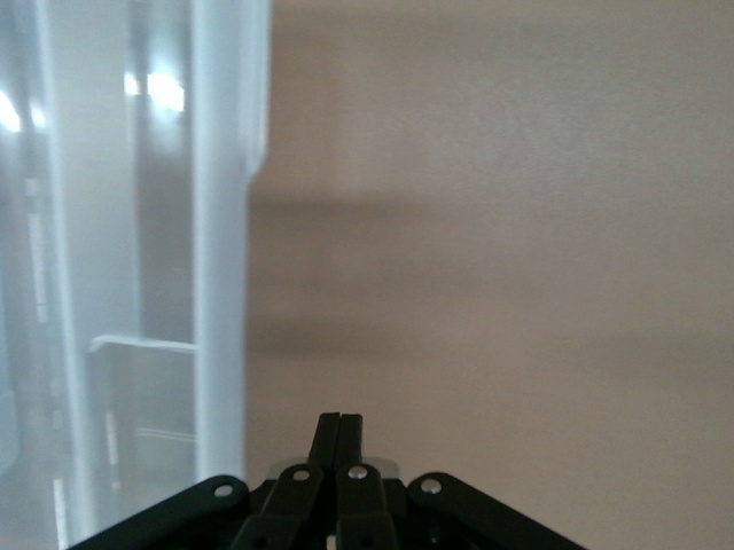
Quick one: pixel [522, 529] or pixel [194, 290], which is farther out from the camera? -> pixel [194, 290]
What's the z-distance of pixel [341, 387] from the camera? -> 323 millimetres
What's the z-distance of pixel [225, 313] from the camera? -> 306 millimetres
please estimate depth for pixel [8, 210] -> 313 millimetres
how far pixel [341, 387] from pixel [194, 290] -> 126 millimetres
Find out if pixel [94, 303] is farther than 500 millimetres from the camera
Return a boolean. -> false
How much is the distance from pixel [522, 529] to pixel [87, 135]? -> 336 millimetres
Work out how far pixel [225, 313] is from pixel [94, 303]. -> 106 millimetres
